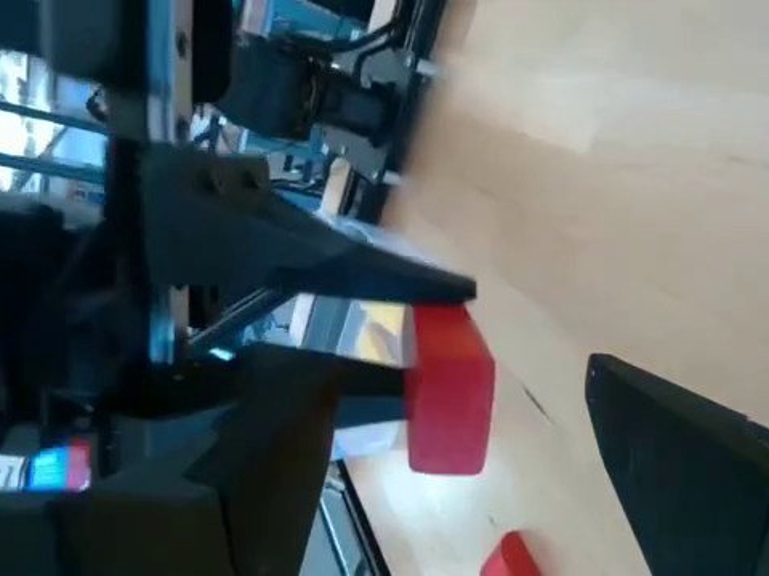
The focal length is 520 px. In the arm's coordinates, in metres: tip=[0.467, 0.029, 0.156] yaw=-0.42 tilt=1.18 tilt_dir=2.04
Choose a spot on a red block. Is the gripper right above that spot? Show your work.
Red block: pixel (450, 378)
Going straight down, the gripper lands at: (472, 372)
Offset right in the picture: about 0.002 m
Offset up in the picture: about -0.001 m
Picture right, in the arm's axes = (cos(yaw), sin(yaw)) = (cos(-0.42), sin(-0.42)) = (0.913, -0.408)
Picture up, in the arm's axes = (-sin(yaw), cos(yaw)) = (0.408, 0.913)
Move = offset right * picture right + offset up * picture up = 0.002 * (0.913, -0.408) + (-0.001) * (0.408, 0.913) = (0.001, -0.002) m
Goal = tip + move = (0.467, 0.029) + (0.001, -0.002) = (0.468, 0.027) m
Length of the move = sqrt(0.001^2 + (-0.002)^2) = 0.002 m
Lined up (within 0.02 m)? 0.002 < 0.02, so yes
